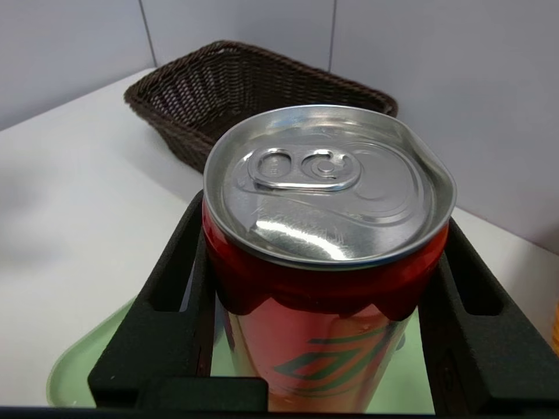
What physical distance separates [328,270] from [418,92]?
15.34 inches

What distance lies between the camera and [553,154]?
0.358 meters

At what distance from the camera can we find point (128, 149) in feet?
1.842

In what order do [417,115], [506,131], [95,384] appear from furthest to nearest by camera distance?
[417,115], [506,131], [95,384]

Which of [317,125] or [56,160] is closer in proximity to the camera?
[317,125]

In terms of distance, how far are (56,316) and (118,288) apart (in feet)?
0.200

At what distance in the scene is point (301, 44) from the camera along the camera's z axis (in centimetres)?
48.0

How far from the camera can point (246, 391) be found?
0.210ft

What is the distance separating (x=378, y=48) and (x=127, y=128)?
1.308ft

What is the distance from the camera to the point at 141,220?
1.498ft

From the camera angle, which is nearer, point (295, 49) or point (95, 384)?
point (95, 384)

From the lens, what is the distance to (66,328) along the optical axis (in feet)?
1.169

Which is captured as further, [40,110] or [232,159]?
[40,110]

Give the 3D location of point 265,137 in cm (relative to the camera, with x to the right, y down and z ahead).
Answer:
(-0.4, -2.2, 11.5)

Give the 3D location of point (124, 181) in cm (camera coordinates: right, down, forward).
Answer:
(-20.9, -3.8, 50.9)

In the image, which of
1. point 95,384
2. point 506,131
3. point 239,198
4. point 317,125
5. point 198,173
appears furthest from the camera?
point 198,173

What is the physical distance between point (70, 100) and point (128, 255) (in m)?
0.403

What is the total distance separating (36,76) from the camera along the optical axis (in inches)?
23.97

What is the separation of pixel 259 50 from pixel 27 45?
1.212ft

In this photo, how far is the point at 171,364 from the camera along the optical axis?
0.071 m

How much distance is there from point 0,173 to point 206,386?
0.601 m

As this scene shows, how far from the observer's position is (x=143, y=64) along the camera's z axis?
727 mm

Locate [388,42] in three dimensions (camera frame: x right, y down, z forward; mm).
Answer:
(116, -179, 405)
